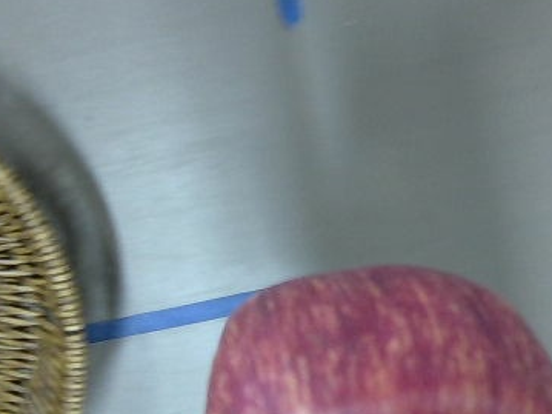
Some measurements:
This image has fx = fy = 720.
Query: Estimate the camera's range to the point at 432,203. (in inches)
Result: approximately 12.9 inches
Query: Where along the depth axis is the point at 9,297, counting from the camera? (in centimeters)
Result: approximately 34.6 centimeters
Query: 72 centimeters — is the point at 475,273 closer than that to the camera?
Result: yes
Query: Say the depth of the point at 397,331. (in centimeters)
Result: approximately 10.8 centimeters
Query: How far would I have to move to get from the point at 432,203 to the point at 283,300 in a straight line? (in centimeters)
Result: approximately 21.9 centimeters
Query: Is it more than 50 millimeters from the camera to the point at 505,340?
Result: yes
